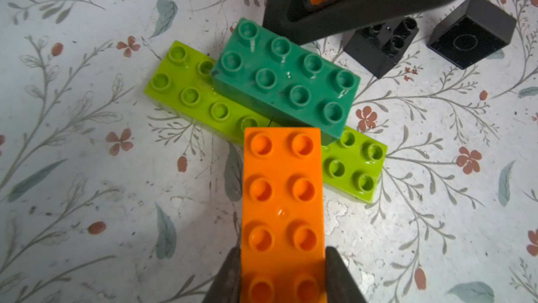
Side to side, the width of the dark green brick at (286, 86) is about 32 millimeters.
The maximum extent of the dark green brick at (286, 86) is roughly 57 millimeters.
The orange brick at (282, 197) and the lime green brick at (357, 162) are 49 millimeters apart.
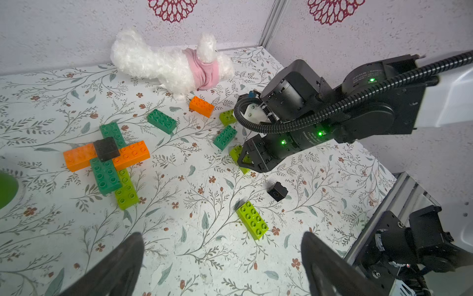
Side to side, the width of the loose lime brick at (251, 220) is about 37 millimeters.
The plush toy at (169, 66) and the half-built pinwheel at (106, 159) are 233 millimeters apart.
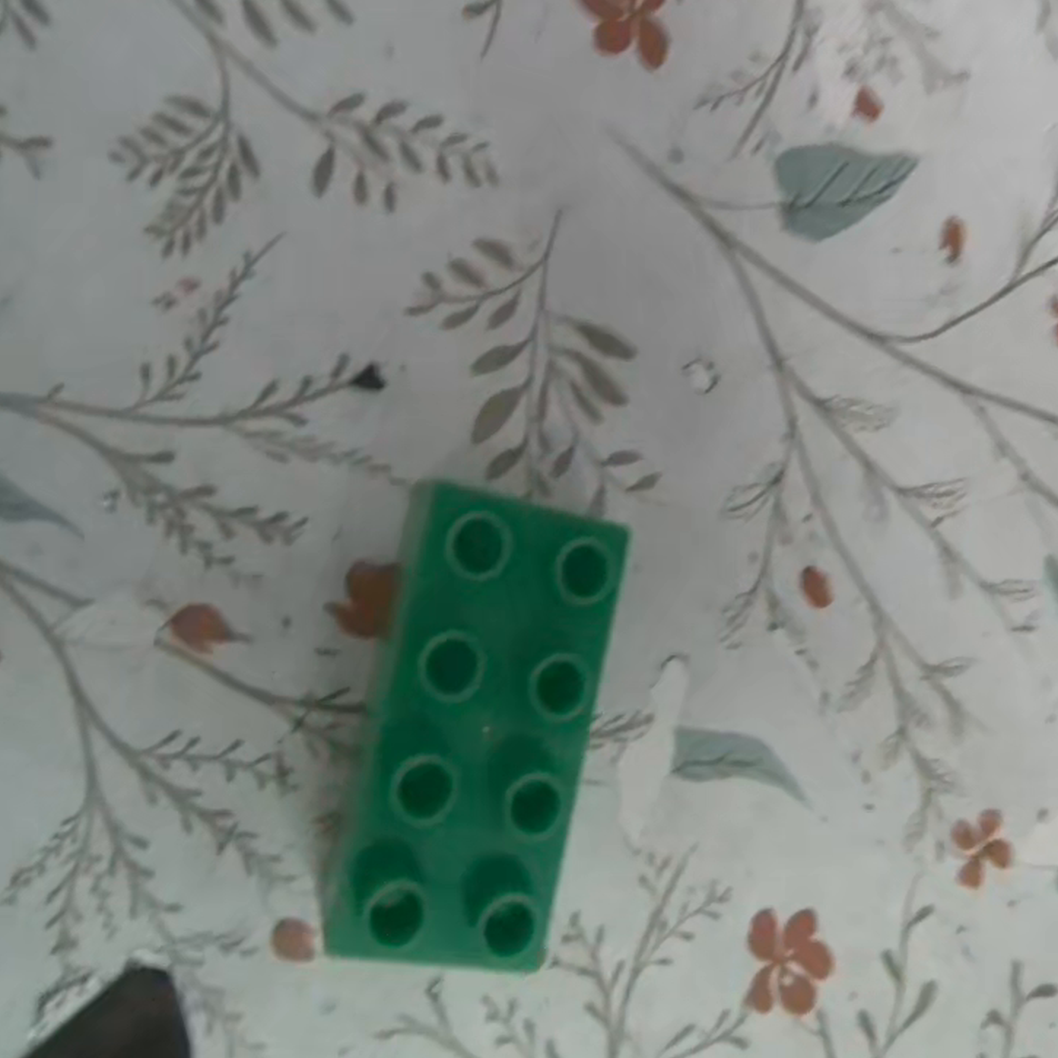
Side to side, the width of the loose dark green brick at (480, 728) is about 30 millimeters.
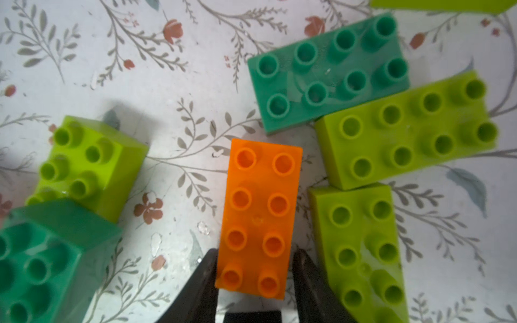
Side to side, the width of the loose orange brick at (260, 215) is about 34 millimeters.
